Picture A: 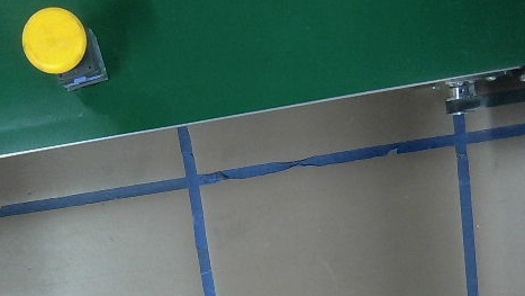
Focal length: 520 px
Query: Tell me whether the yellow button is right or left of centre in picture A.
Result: left
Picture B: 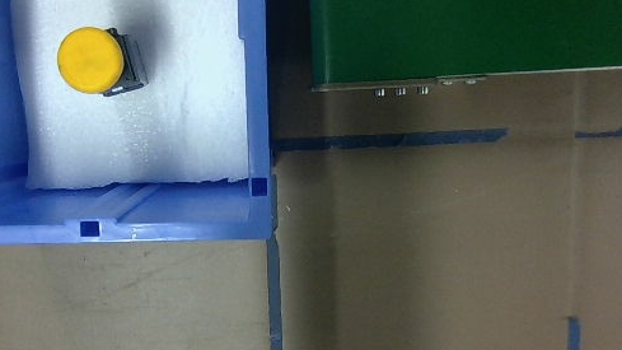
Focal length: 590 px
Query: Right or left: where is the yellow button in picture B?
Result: left
